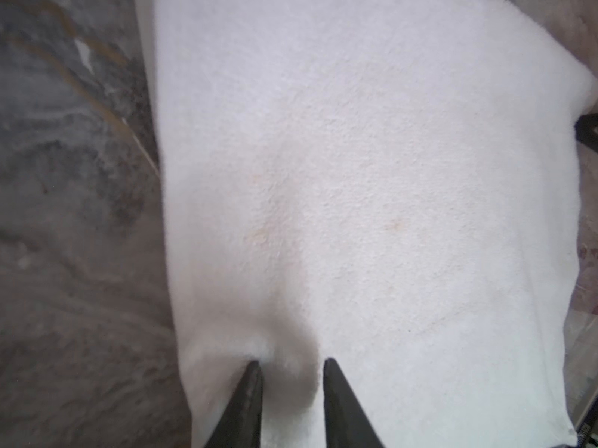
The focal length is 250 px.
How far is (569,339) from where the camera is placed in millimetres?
289

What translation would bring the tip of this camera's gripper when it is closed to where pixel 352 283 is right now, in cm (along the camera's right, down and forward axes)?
(2.5, -3.0, 1.1)

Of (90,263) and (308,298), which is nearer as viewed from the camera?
(90,263)

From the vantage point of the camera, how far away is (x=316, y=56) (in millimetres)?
89

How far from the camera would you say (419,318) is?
0.122 metres

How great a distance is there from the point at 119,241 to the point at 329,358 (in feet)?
0.254

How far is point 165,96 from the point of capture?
0.076m

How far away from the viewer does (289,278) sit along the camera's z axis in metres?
0.092

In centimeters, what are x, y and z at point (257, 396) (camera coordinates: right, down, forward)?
(-1.4, 5.3, 8.1)

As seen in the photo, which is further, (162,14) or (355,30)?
(355,30)

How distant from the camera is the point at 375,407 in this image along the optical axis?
11.4 centimetres

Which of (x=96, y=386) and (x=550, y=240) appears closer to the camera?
(x=96, y=386)

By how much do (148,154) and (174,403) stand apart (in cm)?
7.7

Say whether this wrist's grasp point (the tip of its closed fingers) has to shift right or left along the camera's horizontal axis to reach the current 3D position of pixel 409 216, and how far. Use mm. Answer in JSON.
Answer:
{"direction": "right", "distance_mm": 54}

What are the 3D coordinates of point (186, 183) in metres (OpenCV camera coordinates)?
(-0.036, -0.012, 0.080)

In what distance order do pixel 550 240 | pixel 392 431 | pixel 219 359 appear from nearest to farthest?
pixel 219 359 → pixel 392 431 → pixel 550 240

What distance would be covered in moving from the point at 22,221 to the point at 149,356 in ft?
0.161

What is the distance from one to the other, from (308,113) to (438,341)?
12.2 centimetres

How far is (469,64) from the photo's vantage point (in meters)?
0.133

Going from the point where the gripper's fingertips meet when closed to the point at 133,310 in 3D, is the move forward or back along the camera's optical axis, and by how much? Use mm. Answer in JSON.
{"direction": "back", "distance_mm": 17}

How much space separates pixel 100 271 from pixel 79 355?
0.023m

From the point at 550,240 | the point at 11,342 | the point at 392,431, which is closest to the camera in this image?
the point at 11,342

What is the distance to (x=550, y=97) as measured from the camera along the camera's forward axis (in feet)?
0.621

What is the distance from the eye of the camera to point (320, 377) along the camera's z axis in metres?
0.100

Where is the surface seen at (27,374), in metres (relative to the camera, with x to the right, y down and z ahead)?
(-0.073, 0.038, 0.064)

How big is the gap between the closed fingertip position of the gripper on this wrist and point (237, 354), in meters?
0.021

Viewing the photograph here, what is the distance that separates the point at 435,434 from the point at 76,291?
0.572ft
